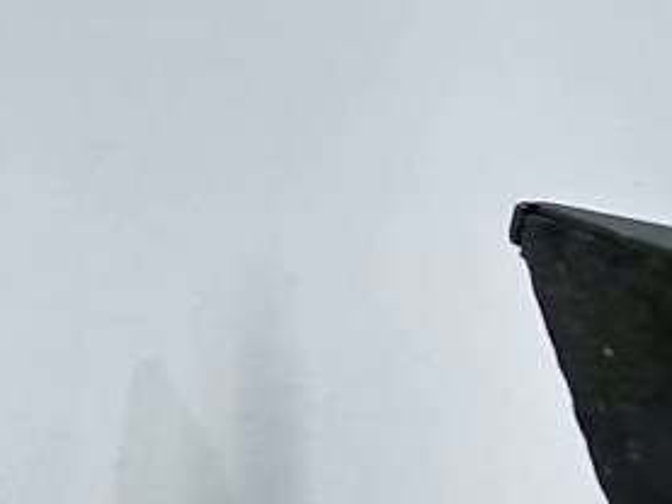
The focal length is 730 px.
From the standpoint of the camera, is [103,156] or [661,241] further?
[103,156]

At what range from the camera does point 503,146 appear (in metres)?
0.186

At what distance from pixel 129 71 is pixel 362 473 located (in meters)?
0.108

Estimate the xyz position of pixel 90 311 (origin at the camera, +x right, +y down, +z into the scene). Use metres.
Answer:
(-0.054, 0.014, 0.160)

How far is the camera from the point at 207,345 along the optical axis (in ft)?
0.529

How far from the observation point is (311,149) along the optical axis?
0.178 meters

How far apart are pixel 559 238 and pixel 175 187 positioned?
0.329ft

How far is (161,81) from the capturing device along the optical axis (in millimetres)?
178

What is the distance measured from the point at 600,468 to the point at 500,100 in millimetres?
119

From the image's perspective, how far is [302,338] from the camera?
16.4cm

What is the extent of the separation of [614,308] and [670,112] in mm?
128

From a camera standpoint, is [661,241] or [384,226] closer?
[661,241]

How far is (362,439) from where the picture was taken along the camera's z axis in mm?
160

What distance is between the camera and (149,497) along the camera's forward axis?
0.151m

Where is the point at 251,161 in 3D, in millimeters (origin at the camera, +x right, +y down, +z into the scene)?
(-20, -22, 175)

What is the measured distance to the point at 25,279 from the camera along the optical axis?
6.26 inches

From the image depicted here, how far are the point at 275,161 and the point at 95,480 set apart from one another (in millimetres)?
81

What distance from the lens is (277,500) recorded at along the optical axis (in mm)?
154

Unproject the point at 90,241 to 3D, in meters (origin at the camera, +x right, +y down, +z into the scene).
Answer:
(-0.056, -0.002, 0.164)

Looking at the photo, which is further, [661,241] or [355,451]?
[355,451]
